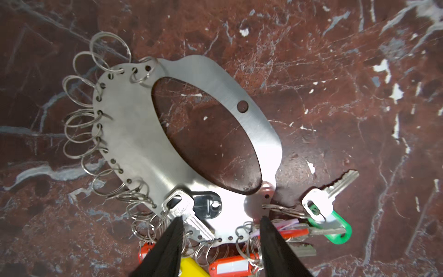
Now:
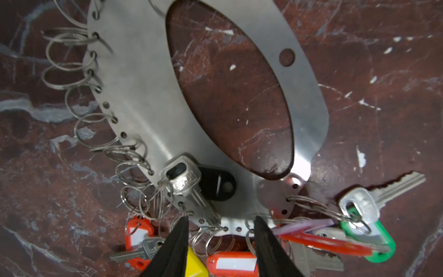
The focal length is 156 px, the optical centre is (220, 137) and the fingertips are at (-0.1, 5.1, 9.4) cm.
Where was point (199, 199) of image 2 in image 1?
[195, 220]
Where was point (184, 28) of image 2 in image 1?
[165, 97]
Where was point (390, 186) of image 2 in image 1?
[335, 183]
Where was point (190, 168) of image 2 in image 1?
[185, 197]
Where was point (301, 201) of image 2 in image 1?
[273, 208]
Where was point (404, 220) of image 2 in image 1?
[353, 207]
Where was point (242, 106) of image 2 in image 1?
[217, 144]
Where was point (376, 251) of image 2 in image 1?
[338, 234]
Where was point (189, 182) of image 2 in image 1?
[185, 208]
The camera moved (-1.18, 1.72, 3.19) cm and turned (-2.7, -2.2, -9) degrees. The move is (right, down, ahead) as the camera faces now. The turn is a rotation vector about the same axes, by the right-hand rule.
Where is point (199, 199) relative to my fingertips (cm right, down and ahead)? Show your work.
Match in image 1: (195, 220)
Lens distortion: small
With the camera's turn undone = (195, 220) rotated by (2.7, 2.2, 9) degrees = (190, 206)
Disparity in x = 190 - 199 = -9 px, too small to triangulate
Depth: about 10.6 cm
Right of the camera: about -1.5 cm
Down from the camera: about 3.9 cm
From the fingertips = (right, down, depth) - fingertips = (-1.5, 3.9, 10.6) - (-0.1, 5.1, 9.4) = (-1.4, -1.2, 1.2) cm
Would the fingertips close on that exact spot? no
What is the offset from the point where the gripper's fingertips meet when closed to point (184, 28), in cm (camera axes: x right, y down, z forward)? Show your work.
Match in image 1: (165, 97)
Lens distortion: small
With the camera's turn undone = (165, 97) rotated by (2.7, 2.2, 9) degrees = (178, 82)
Disparity in y = 82 - 28 = 54 px
Pixels from centre = 82 - 137 = -55 px
Depth = (focal length * move down - pixels from centre * move ahead) / disparity = (156 * 1.72 - (-55) * 3.19) / 54 = (268.32 - (-175.45)) / 54 = 443.77 / 54 = 8.2 cm
Right of the camera: about -1.9 cm
Down from the camera: about -5.4 cm
From the fingertips = (right, down, depth) - fingertips = (-1.9, -5.4, 8.2) - (-0.1, 5.1, 9.4) = (-1.8, -10.5, -1.2) cm
Would the fingertips close on that exact spot? no
